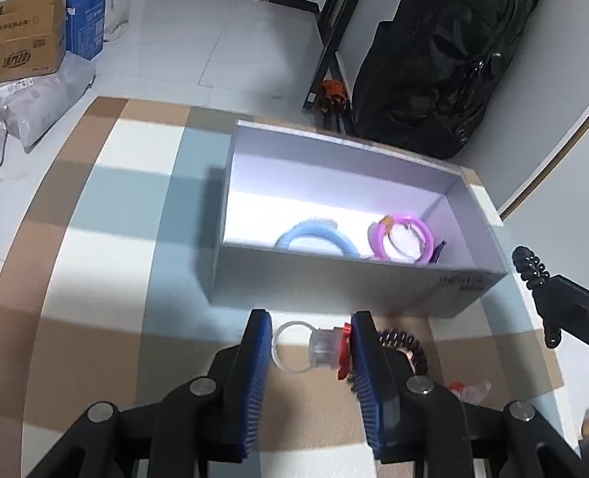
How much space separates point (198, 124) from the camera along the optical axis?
289 mm

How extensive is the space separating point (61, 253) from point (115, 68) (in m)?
1.17

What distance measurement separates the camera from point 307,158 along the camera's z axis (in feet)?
0.76

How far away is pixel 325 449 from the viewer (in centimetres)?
15.7

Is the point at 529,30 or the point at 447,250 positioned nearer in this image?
the point at 447,250

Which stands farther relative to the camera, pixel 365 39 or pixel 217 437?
pixel 365 39

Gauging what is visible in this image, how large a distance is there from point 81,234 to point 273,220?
0.13 m

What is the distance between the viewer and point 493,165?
0.47 m

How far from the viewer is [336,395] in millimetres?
179

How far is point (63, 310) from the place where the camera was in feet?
0.52

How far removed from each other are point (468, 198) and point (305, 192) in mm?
126

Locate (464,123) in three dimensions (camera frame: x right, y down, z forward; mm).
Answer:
(261, -179, 459)

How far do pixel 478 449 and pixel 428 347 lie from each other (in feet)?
0.55

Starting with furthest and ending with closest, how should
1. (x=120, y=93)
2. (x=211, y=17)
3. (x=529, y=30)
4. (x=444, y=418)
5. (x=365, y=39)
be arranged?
(x=211, y=17) > (x=365, y=39) > (x=120, y=93) > (x=529, y=30) > (x=444, y=418)

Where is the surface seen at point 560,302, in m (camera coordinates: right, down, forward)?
(0.113, 0.027, 0.112)

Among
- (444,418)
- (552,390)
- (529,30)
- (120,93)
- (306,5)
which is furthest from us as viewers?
(306,5)

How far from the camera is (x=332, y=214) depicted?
0.26 metres

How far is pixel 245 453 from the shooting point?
0.07m

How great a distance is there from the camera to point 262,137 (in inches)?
8.40

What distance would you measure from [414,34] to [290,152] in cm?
38.9

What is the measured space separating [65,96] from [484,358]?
1.10 m

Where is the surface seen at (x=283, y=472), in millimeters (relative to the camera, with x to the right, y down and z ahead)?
(-7, 118, 144)

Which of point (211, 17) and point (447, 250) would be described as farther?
point (211, 17)
